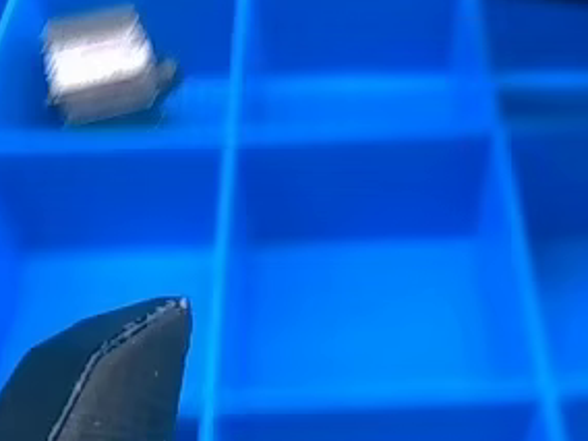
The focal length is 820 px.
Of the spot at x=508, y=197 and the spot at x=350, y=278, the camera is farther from the spot at x=350, y=278.
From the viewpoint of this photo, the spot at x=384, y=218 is 17.4cm away.
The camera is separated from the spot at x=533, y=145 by 15.8cm.
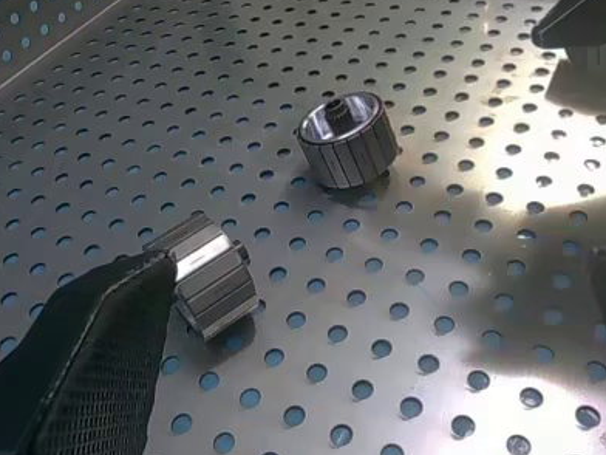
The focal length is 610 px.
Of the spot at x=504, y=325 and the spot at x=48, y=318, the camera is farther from the spot at x=504, y=325.
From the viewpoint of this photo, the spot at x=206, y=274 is 18.2cm away.
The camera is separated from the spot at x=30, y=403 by 6.2cm.
